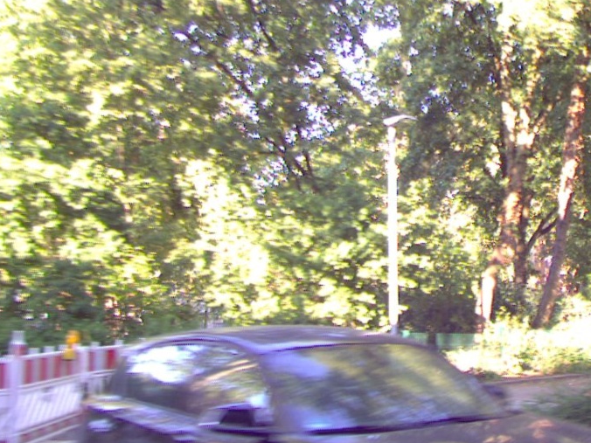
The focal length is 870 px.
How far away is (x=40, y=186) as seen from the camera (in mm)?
13661

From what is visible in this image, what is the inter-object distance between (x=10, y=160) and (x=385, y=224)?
6.63 metres

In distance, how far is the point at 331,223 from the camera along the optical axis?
1619 cm

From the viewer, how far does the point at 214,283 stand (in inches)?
630

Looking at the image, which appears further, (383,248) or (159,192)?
(159,192)

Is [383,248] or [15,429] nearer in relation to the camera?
[15,429]

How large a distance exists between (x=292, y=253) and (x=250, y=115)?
132 inches

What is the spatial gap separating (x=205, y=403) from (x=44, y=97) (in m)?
12.1

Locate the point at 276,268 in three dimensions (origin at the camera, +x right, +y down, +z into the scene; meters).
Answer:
(-0.32, 0.88, 16.66)

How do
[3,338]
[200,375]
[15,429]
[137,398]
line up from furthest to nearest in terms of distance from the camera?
1. [3,338]
2. [15,429]
3. [137,398]
4. [200,375]

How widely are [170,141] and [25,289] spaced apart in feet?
18.6

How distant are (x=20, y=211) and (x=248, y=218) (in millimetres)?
3781

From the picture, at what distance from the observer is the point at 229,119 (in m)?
17.4

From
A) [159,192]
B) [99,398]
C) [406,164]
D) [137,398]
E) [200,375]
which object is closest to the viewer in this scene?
[200,375]

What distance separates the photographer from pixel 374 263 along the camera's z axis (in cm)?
1543

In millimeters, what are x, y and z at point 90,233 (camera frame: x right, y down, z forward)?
(-3215, 212, 14366)

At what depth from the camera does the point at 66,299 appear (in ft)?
45.8

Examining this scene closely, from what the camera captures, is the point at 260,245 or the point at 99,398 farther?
the point at 260,245

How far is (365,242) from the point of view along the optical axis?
15.3m

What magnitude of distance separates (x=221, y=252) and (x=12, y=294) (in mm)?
3492

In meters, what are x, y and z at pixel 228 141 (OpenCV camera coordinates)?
(-1.26, -1.48, 17.46)

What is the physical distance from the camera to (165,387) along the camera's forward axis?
5.08m

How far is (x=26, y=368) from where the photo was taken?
30.9 ft
